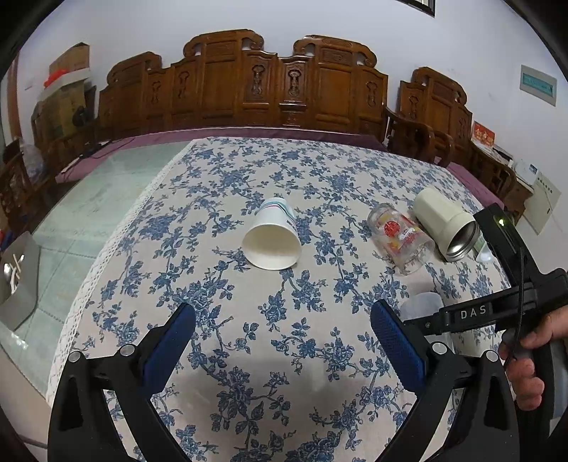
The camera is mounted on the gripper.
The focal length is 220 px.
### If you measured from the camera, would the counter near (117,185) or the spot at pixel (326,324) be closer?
the spot at pixel (326,324)

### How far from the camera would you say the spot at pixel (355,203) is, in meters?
0.406 m

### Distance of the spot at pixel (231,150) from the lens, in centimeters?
56.5 cm

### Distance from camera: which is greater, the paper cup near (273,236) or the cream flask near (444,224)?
the cream flask

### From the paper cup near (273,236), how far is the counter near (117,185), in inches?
18.8 in

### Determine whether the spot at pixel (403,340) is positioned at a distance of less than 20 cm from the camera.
yes

